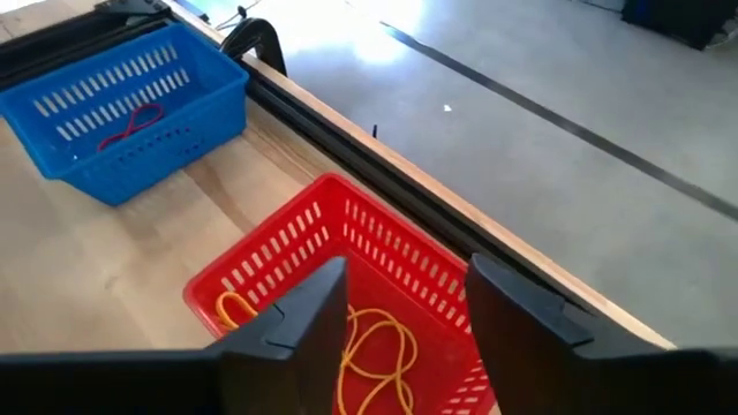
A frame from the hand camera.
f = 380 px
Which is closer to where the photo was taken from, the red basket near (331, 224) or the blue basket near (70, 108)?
red basket

